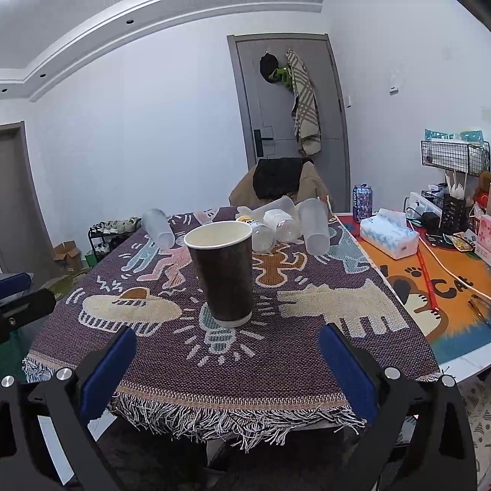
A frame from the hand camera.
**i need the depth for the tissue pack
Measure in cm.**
That's 40.1 centimeters.

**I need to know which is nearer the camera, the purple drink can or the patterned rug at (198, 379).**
That would be the patterned rug.

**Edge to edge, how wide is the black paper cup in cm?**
My estimate is 7.0 centimeters.

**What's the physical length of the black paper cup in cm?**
Somewhere around 15.1 centimeters.

